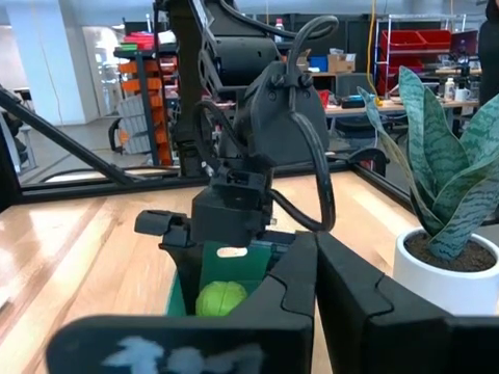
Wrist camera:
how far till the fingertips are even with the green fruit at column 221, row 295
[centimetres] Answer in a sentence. For the fingertips to be even with the green fruit at column 221, row 295, the arm must advance 16.2 centimetres.
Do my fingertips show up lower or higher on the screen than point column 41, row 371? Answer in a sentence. The fingertips are higher in the image.
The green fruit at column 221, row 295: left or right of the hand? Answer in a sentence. Relative to the gripper, the green fruit at column 221, row 295 is on the left.
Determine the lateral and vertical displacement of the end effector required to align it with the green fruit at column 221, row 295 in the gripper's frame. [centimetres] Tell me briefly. It's 6.6 centimetres to the left and 14.7 centimetres down.
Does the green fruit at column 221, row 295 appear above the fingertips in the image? No.
